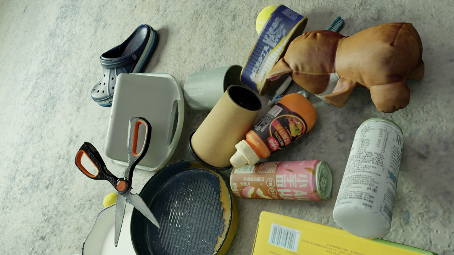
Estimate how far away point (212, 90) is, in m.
0.574
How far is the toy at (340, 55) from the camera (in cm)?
46.3
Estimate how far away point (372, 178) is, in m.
0.358
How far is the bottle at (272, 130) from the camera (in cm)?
50.0
